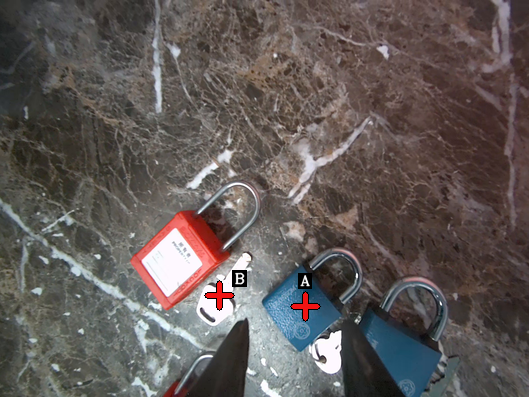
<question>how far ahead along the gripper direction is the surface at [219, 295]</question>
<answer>49 mm</answer>
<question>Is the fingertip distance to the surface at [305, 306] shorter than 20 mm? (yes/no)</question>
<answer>no</answer>
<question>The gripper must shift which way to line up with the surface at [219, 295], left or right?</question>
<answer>left</answer>
